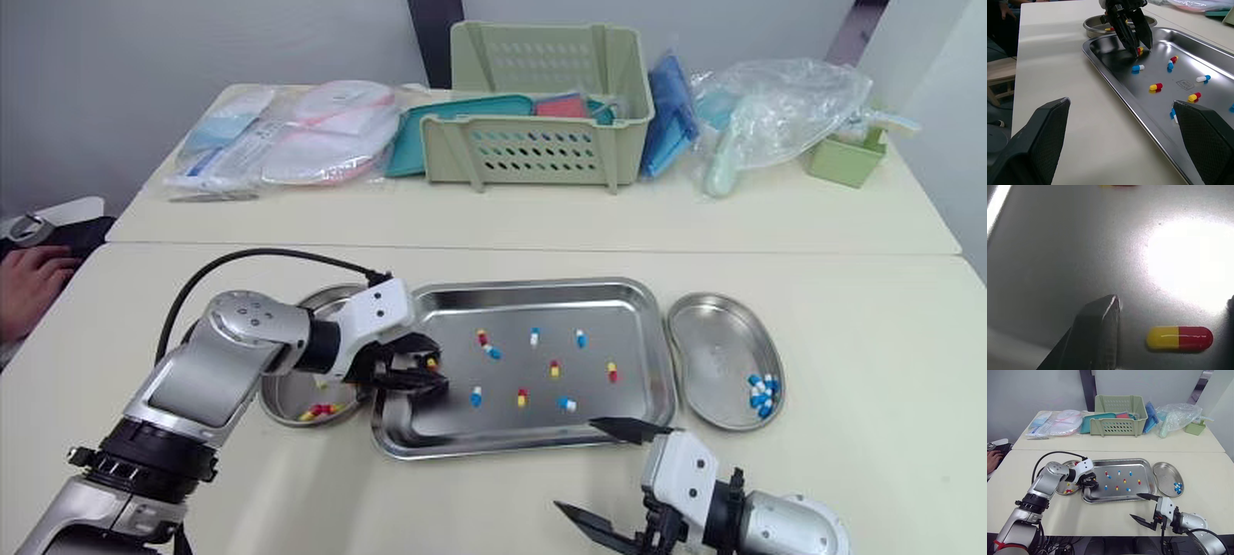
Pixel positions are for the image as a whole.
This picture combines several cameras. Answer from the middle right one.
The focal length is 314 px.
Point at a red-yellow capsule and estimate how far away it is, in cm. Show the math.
Position in the image: (1179, 338)
Edge pixels: (1146, 339), (1212, 339)
Apparent size = 1212 - 1146 = 66 px
True size: about 2.1 cm
Depth = focal length * true size / apparent size = 314 * 2.1 / 66 = 10.0 cm
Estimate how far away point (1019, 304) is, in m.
0.110
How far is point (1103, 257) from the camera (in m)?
0.113
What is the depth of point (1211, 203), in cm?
11.7
